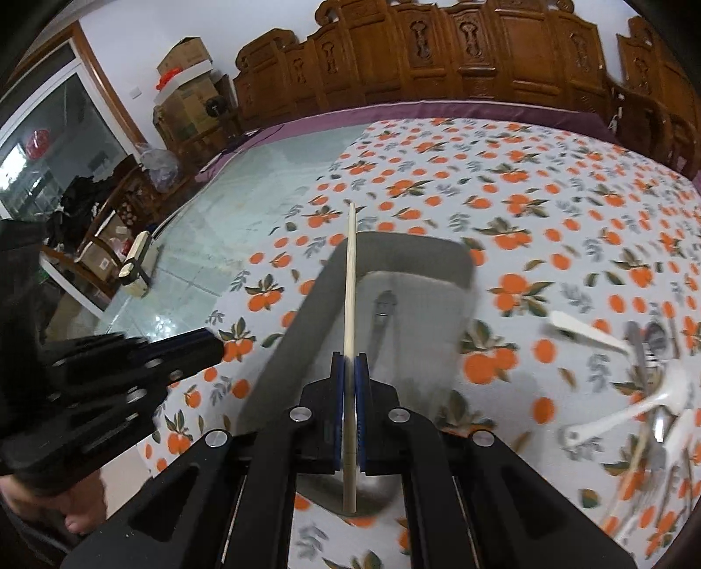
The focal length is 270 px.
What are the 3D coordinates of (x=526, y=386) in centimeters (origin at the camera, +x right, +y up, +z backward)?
(13.5, -6.9, -16.5)

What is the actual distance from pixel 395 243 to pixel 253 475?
21.2cm

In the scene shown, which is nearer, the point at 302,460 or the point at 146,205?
the point at 302,460

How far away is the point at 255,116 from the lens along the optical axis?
1436mm

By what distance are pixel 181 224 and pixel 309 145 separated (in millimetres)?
397

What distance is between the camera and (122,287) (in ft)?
1.798

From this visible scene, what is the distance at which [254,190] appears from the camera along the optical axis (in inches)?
21.18

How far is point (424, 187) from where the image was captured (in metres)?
0.341

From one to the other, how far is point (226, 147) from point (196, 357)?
1.763 meters

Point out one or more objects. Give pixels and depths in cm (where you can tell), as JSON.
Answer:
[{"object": "pale wooden chopstick", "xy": [349, 289]}, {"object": "grey metal tray", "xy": [302, 324], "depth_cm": 21.5}, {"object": "metal spoon", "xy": [381, 320], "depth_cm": 24.0}]

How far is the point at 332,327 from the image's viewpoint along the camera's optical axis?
25.1cm

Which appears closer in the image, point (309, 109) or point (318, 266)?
point (318, 266)

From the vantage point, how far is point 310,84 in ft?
3.714

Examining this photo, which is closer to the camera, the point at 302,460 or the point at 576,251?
the point at 302,460

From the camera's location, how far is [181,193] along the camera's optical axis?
141.1 cm

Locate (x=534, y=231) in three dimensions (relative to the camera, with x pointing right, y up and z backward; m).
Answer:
(0.204, 0.070, -0.239)

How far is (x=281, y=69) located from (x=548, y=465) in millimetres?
1832

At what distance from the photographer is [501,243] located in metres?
0.247
